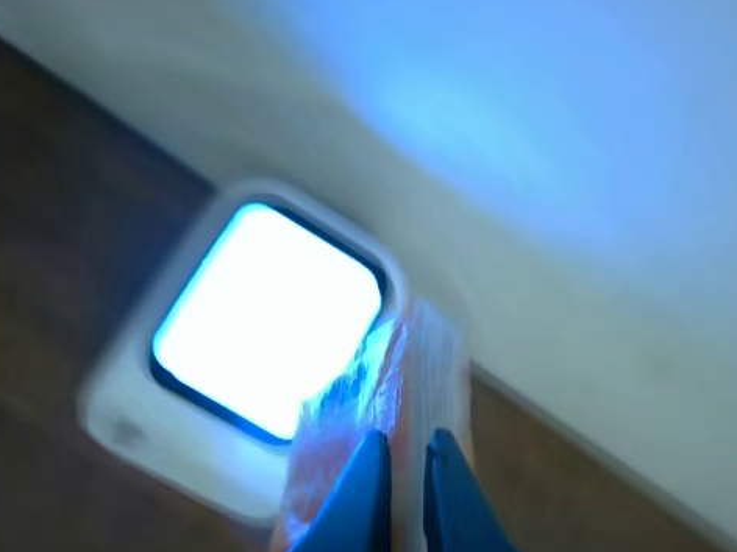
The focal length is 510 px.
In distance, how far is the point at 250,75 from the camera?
9.09 inches

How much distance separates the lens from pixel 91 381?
0.803 feet

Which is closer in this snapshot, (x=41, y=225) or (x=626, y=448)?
(x=41, y=225)

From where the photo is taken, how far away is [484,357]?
0.309 metres

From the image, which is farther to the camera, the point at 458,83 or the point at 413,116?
the point at 413,116

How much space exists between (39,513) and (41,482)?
1.2 cm

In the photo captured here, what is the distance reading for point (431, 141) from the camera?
8.24 inches

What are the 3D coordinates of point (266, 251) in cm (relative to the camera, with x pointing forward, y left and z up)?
(21.0, 4.1, 1.0)

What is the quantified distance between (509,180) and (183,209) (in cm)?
18.7

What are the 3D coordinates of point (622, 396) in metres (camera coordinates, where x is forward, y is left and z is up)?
(0.273, -0.141, -0.067)

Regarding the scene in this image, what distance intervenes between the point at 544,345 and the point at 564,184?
0.362 feet

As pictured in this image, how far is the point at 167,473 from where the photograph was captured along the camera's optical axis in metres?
0.228

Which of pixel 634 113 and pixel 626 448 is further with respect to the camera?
pixel 626 448

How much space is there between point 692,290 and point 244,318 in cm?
18.3

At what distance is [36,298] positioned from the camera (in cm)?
25.1

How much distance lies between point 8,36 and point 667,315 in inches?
14.95

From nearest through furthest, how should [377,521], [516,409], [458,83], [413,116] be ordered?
1. [377,521]
2. [458,83]
3. [413,116]
4. [516,409]

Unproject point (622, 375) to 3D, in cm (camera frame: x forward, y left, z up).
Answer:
(25.9, -13.4, -5.2)

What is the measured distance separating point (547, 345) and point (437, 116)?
5.65 inches

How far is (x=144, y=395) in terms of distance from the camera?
0.193m

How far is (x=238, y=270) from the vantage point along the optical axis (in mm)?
206

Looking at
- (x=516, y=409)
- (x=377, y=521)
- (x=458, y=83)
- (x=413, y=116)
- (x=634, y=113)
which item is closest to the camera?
(x=377, y=521)

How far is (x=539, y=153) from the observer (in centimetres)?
18.9
